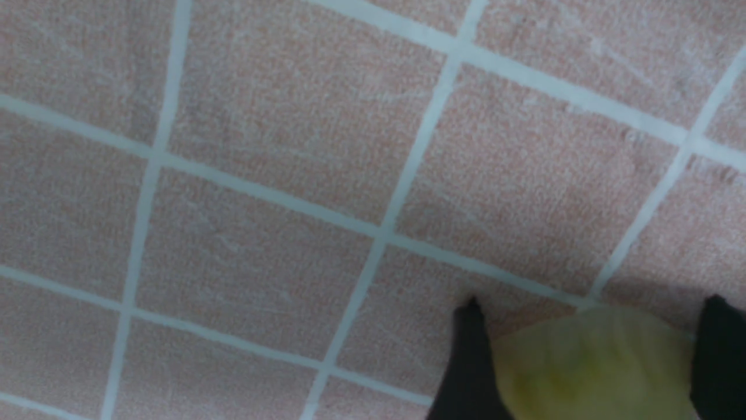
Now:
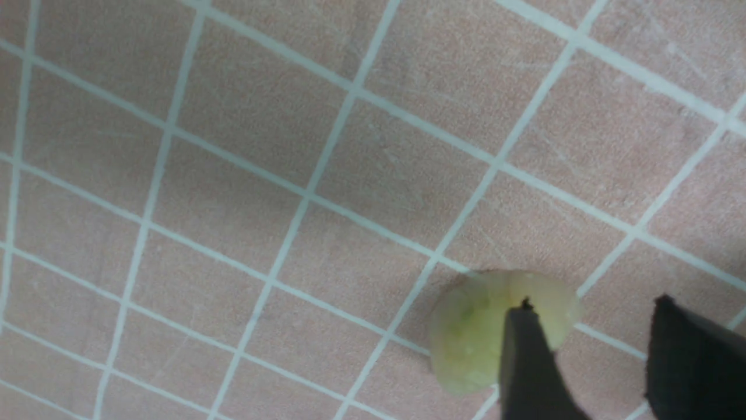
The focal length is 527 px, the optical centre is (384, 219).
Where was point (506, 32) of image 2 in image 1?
[357, 51]
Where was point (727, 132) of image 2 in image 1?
[694, 156]
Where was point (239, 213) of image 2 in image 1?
[37, 344]
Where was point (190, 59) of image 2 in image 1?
out of view
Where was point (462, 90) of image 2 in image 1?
[312, 139]
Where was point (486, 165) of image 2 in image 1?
[368, 240]
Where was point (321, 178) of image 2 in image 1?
[139, 284]
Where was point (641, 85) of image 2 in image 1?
[563, 105]
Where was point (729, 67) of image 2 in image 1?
[684, 65]
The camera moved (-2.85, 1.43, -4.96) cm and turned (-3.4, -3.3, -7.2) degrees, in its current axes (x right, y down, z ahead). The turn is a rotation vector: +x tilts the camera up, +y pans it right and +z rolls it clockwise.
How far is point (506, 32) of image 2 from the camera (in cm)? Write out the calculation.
Same point in image 1: (357, 51)
Lens distortion: small
Corrected for the turn = (357, 51) rotated by (3.4, 3.3, 7.2) degrees = (411, 16)
Parallax in x = 411 − 506 = -95 px
Pixels from centre = 411 − 384 = 27 px
Depth = (focal length × move right − pixels from centre × move ahead) ÷ parallax = (527 × (-2.85) − 27 × (-4.96)) ÷ (-95) = (-1501.95 − (-133.92)) ÷ (-95) = -1368.03 ÷ (-95) = 14.4 cm
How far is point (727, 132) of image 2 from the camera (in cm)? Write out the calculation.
Same point in image 1: (694, 156)
Lens distortion: small
Corrected for the turn = (694, 156) rotated by (3.4, 3.3, 7.2) degrees = (746, 164)
Parallax in y = 164 − 132 = 32 px
Pixels from centre = 164 − 219 = -55 px
Depth = (focal length × move down − pixels from centre × move ahead) ÷ parallax = (527 × 1.43 − (-55) × (-4.96)) ÷ 32 = (753.61 − 272.8) ÷ 32 = 480.81 ÷ 32 = 15.0 cm
